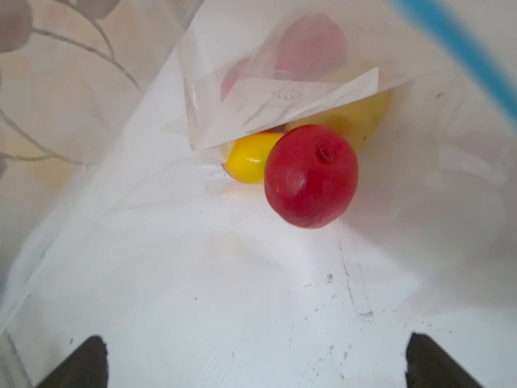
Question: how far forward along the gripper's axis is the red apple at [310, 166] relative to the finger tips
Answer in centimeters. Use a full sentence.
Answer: Depth-wise, along the approach, the red apple at [310, 166] lies in front of the fingers by 12.2 cm.

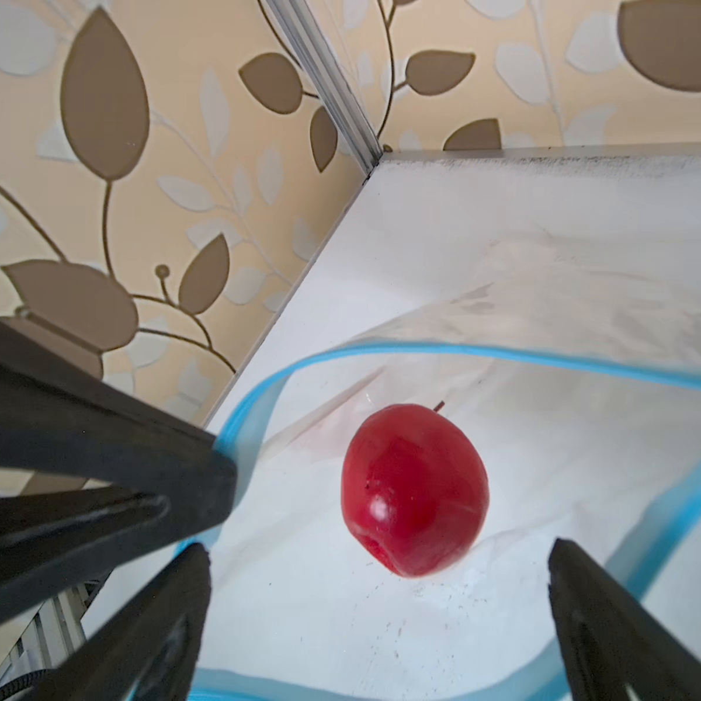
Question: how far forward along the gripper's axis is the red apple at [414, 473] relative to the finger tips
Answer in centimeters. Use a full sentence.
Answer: Depth-wise, along the approach, the red apple at [414, 473] lies in front of the fingers by 4.9 cm.

